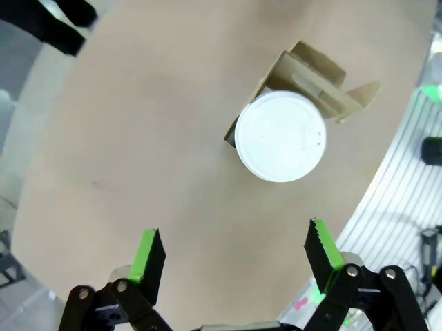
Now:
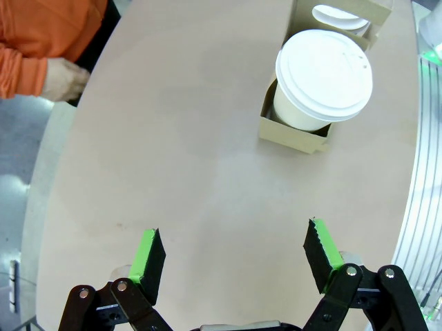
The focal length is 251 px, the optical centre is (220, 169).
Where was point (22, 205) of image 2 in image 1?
[6, 119]
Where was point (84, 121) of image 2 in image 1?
[77, 80]
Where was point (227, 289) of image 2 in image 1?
[174, 255]
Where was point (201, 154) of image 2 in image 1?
[175, 139]
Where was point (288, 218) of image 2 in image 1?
[235, 211]
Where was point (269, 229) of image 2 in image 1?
[217, 216]
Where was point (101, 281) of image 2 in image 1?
[73, 226]
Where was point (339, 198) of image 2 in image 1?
[283, 207]
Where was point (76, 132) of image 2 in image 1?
[68, 89]
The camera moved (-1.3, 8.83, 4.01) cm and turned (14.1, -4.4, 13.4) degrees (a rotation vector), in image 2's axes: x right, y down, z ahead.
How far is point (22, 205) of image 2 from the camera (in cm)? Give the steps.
Match in image 1: (6, 119)
Lens distortion: too large to triangulate
Depth ≈ 149.2 cm
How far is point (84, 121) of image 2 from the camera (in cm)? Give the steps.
Match in image 1: (77, 80)
Lens distortion: too large to triangulate
Depth ≈ 41.5 cm
